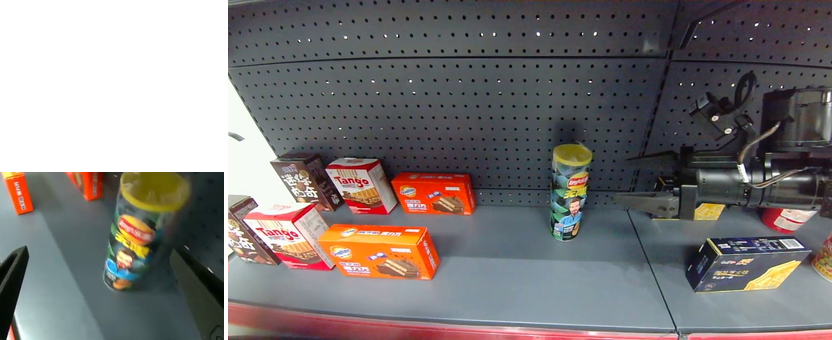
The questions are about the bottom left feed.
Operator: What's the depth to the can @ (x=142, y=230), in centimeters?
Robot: Depth: 21 cm.
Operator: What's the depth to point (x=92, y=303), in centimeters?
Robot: Depth: 33 cm.
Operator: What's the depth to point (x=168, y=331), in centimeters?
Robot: Depth: 33 cm.
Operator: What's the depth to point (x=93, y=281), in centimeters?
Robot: Depth: 36 cm.
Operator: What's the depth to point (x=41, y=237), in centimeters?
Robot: Depth: 40 cm.
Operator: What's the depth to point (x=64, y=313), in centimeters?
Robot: Depth: 31 cm.
